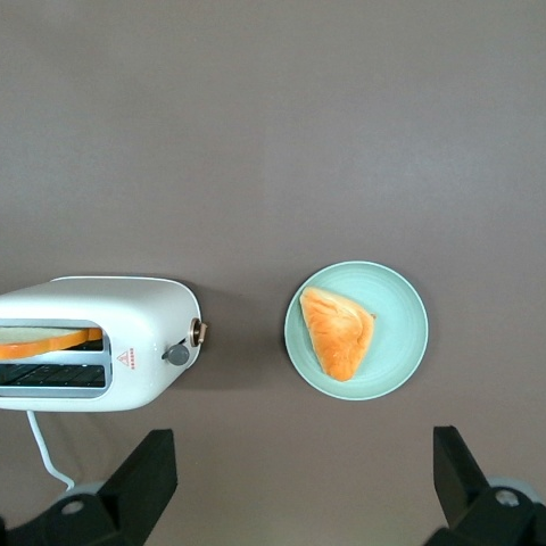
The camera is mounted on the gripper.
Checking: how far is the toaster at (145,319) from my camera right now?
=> 47.8 cm
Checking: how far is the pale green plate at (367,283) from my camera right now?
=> 61.5 cm
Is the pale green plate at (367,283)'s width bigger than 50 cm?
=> no
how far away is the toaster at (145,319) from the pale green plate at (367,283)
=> 29.1 cm
